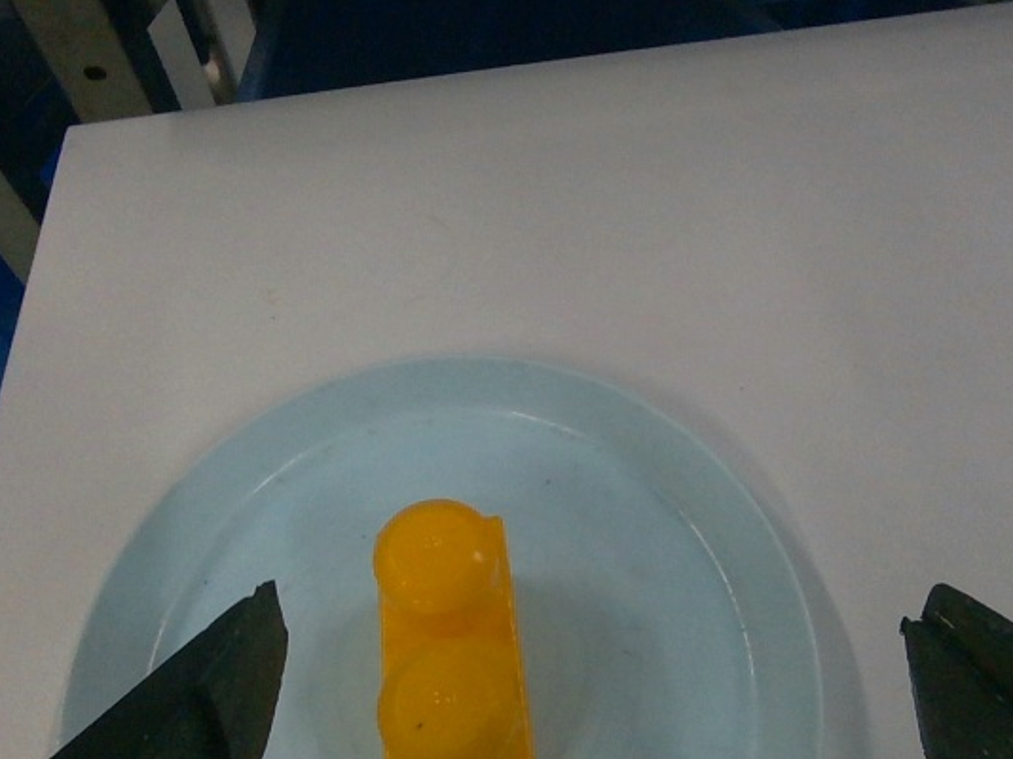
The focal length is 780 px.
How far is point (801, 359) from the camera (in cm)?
25.8
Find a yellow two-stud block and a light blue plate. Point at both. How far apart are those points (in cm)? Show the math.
Yellow two-stud block: at (450, 676), depth: about 14.3 cm
Light blue plate: at (699, 551), depth: about 21.4 cm
Offset in the image plane: about 6.3 cm
Depth offset = 21.4 - 14.3 = 7.1 cm
Straight-line distance = sqrt(offset in the image plane^2 + depth offset^2) = sqrt(6.3^2 + 7.1^2) = 9.5 cm
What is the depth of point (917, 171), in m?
0.315
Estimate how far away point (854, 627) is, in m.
0.204
